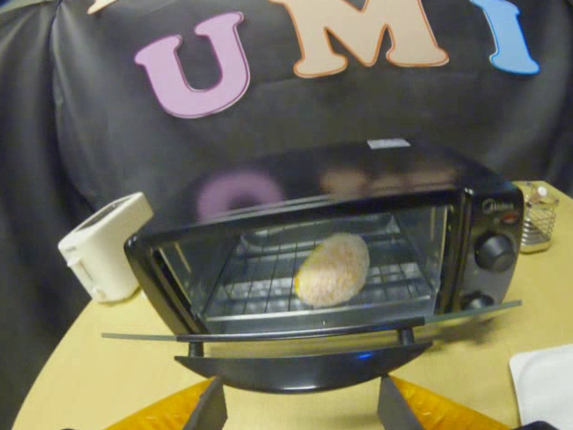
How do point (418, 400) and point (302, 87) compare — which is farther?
point (302, 87)

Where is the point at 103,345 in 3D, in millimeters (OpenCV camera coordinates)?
(-315, 230, 387)

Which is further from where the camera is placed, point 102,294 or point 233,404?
point 102,294

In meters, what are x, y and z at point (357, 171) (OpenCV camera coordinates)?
(0.063, -0.047, 0.265)

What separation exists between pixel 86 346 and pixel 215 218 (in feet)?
1.419

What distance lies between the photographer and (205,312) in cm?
29.2

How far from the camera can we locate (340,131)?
647 millimetres

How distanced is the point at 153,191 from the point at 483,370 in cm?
85.6

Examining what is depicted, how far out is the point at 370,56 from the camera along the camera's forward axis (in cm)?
54.2

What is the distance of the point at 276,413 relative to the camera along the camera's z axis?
0.762 ft

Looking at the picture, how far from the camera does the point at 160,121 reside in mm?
696

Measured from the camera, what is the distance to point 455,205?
0.637 feet

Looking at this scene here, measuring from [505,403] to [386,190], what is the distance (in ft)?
0.835

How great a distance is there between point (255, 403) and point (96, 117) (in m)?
0.887

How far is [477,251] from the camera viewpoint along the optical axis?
0.201 m

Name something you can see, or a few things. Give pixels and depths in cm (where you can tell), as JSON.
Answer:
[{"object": "white toaster", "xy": [105, 246], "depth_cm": 46.7}, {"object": "wire holder", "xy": [536, 215]}, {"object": "black handle", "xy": [303, 371]}, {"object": "black toaster oven", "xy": [417, 193], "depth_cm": 19.7}, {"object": "wire rack", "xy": [262, 288]}, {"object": "white square plate", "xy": [565, 387]}]

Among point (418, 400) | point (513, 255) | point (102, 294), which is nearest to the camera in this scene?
point (418, 400)

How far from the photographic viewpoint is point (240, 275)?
36.9 cm
